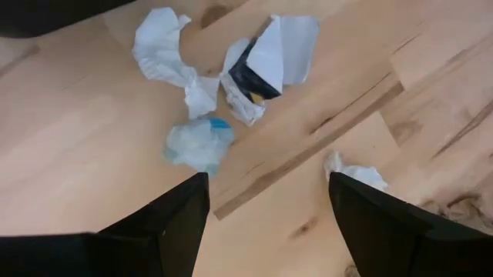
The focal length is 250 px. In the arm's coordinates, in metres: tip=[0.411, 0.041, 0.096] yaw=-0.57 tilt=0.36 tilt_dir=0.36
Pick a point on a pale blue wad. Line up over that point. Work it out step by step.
Pale blue wad: pixel (199, 145)
Going straight down, the gripper lands at: (236, 157)
Error right in the picture ~ -0.030 m
Error up in the picture ~ 0.013 m
Picture right, in the arm's axes = (cos(yaw), sin(yaw)) = (cos(-0.57), sin(-0.57)) = (0.842, -0.540)
Picture up, in the arm's axes = (-sin(yaw), cos(yaw)) = (0.540, 0.842)
Move = error right * picture right + error up * picture up = -0.030 * (0.842, -0.540) + 0.013 * (0.540, 0.842) = (-0.018, 0.027) m
New position = tip + move = (0.411, 0.041) + (-0.018, 0.027) = (0.393, 0.068) m
Distance to move = sqrt((-0.018)**2 + 0.027**2) = 0.032 m
Lined up already (within 0.02 m)? 0.032 >= 0.02, so no
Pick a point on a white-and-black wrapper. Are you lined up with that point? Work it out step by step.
White-and-black wrapper: pixel (265, 65)
Going straight down, the gripper lands at: (236, 157)
Error right in the picture ~ 0.015 m
Error up in the picture ~ 0.067 m
Picture right, in the arm's axes = (cos(yaw), sin(yaw)) = (cos(-0.57), sin(-0.57)) = (0.842, -0.540)
Picture up, in the arm's axes = (-sin(yaw), cos(yaw)) = (0.540, 0.842)
Move = error right * picture right + error up * picture up = 0.015 * (0.842, -0.540) + 0.067 * (0.540, 0.842) = (0.049, 0.048) m
New position = tip + move = (0.411, 0.041) + (0.049, 0.048) = (0.460, 0.089) m
Distance to move = sqrt(0.049**2 + 0.048**2) = 0.069 m
Lined up (within 0.02 m)? 0.069 >= 0.02, so no
